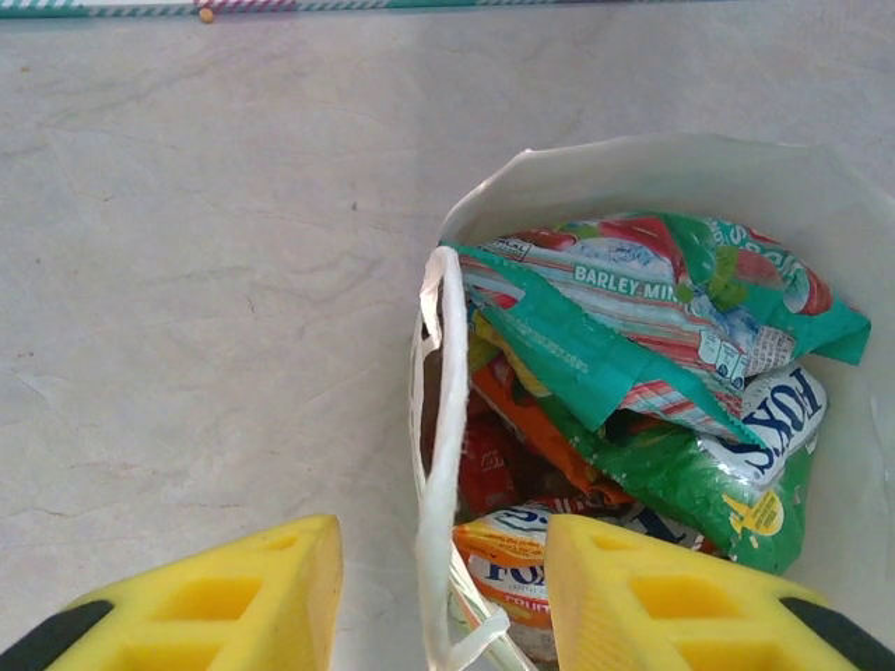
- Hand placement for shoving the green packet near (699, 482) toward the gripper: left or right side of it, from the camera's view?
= right
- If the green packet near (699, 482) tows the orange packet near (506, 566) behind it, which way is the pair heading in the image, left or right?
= right
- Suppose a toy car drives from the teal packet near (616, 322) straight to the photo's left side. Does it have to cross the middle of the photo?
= yes
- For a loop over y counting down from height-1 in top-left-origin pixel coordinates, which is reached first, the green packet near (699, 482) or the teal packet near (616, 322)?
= the green packet
